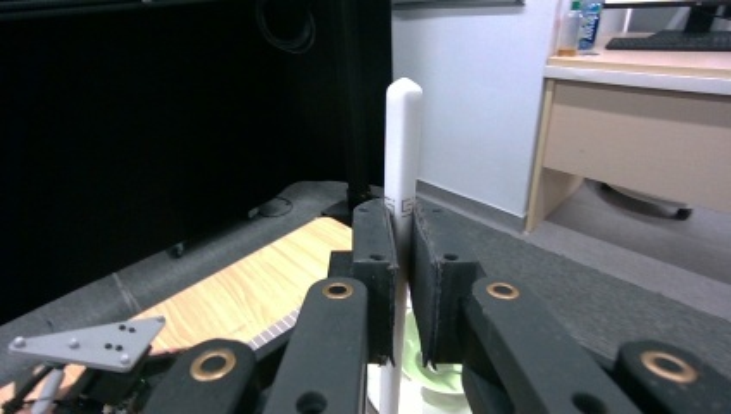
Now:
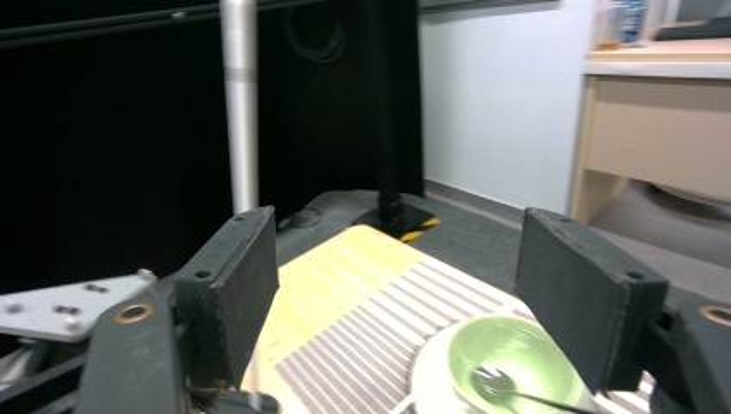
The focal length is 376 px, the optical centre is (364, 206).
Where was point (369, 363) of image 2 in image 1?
hidden
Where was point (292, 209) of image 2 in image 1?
[263, 198]
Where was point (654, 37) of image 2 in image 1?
[605, 46]
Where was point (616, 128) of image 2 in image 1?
[571, 130]
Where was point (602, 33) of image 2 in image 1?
[561, 40]
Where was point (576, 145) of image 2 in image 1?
[535, 145]
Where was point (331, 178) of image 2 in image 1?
[302, 169]
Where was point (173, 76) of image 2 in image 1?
[140, 62]
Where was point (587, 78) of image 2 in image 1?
[546, 81]
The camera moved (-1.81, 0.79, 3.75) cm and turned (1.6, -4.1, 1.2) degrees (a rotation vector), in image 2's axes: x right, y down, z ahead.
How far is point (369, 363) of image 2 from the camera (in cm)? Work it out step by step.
Same point in image 1: hidden, so can't triangulate
Depth ≈ 46.3 cm
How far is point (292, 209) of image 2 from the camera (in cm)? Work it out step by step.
Same point in image 1: (263, 198)
Lens distortion: small
With the camera's turn undone = (263, 198) rotated by (-1.6, 4.1, -1.2) degrees = (291, 210)
Shift in x = 291 - 292 = -1 px, too small to triangulate
Depth ≈ 176.0 cm
